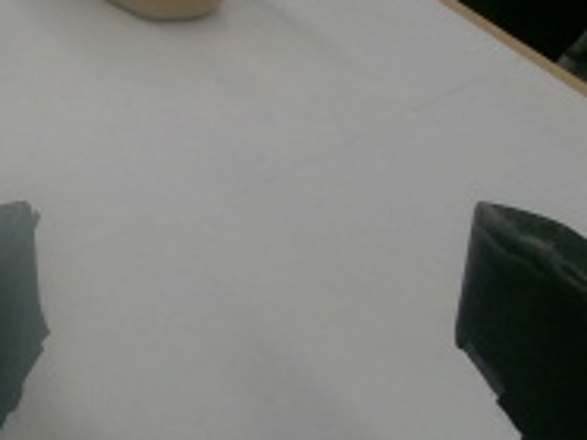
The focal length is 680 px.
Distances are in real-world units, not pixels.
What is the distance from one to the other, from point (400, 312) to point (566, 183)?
0.495 feet

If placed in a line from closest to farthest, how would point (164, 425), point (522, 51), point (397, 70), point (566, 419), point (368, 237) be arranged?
point (566, 419) < point (164, 425) < point (368, 237) < point (397, 70) < point (522, 51)

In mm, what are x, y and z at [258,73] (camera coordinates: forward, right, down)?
(272, -14, -58)

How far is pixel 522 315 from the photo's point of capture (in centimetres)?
8.9

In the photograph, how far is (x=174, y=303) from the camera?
0.17 metres

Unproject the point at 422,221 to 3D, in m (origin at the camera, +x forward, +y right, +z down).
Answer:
(0.242, 0.043, 0.001)

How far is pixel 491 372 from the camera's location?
3.78 inches

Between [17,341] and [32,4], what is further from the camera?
[32,4]

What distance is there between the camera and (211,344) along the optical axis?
161mm

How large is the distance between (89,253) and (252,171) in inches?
2.81

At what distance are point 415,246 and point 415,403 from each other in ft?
0.21

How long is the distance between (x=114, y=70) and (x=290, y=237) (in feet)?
0.28

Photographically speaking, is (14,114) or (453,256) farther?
(453,256)

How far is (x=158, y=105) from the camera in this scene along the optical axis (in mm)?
226

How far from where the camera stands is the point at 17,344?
85mm

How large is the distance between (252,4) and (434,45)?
11.1 cm

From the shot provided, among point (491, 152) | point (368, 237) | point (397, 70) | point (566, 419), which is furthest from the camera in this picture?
point (397, 70)

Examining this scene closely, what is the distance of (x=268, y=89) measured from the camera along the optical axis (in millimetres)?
267

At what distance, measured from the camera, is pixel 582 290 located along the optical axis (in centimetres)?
7.9

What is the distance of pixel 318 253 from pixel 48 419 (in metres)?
0.10

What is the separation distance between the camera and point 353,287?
200mm

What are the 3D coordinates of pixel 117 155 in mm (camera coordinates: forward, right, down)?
(197, -52, -19)

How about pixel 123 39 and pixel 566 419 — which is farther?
pixel 123 39
